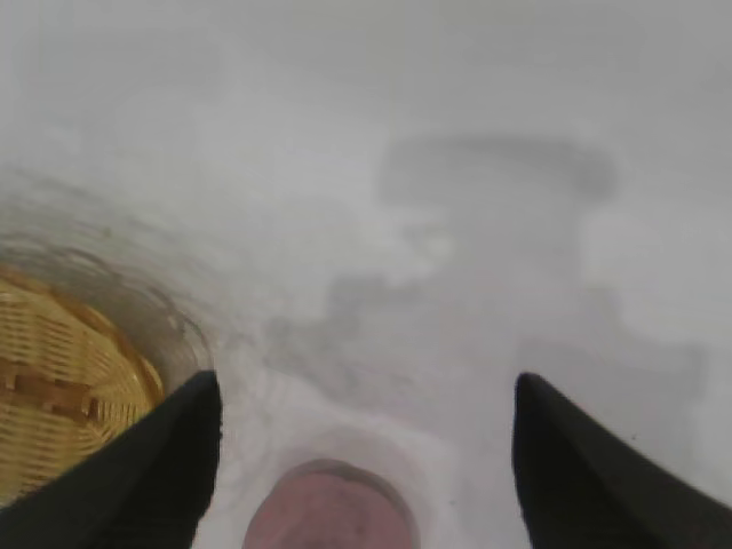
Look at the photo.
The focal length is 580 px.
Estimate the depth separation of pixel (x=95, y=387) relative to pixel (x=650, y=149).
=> 3.2 centimetres.
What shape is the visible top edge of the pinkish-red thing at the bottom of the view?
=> Its visible top edge is rounded, like a dome.
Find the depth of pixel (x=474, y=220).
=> 22.6 centimetres.
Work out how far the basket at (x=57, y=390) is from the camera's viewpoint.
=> 25.4 centimetres.
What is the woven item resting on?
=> The woven item is resting on a pale grey-white surface.
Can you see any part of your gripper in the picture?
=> Yes, its dark fingers.
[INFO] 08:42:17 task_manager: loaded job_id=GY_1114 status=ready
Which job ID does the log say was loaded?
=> GY_1114
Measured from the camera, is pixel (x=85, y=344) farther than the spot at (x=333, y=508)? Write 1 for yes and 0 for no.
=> 1
